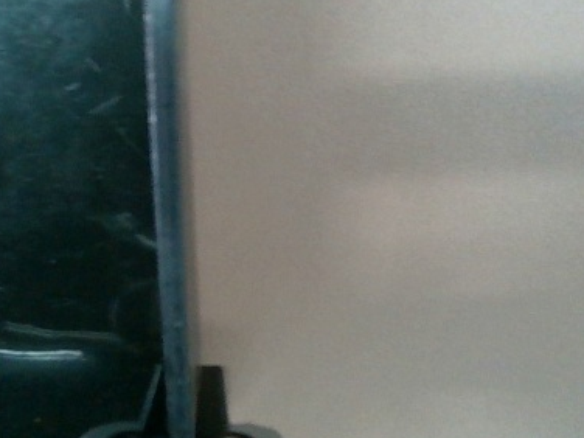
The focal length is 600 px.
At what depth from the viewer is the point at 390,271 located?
19.4 cm

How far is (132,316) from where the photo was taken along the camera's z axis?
19.6 centimetres

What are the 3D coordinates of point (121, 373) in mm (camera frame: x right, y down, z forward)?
(-57, 52, 200)

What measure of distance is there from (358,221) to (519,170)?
5.0 cm

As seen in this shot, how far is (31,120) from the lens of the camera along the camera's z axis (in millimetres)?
177

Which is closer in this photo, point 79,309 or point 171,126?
point 171,126

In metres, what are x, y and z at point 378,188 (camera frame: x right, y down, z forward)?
(0.026, -0.009, 0.185)

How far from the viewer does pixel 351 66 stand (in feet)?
0.57

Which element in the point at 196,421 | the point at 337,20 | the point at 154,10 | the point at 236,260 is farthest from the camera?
the point at 236,260

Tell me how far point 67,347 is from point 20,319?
0.060 feet

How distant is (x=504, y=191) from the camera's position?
0.19m

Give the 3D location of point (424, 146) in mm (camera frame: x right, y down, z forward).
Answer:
(39, -22, 182)

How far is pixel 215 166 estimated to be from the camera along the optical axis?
0.591ft

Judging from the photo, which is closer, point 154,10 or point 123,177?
point 154,10

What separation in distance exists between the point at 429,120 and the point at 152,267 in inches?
3.81

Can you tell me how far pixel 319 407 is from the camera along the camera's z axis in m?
0.21

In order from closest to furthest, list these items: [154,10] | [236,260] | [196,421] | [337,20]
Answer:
[154,10] < [196,421] < [337,20] < [236,260]

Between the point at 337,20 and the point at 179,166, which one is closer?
the point at 179,166

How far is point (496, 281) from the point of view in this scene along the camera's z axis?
0.649 ft

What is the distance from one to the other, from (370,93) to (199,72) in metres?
0.05

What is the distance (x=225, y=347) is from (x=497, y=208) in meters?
0.10

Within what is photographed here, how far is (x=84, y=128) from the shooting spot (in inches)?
7.02

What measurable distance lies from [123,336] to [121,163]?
0.191 feet
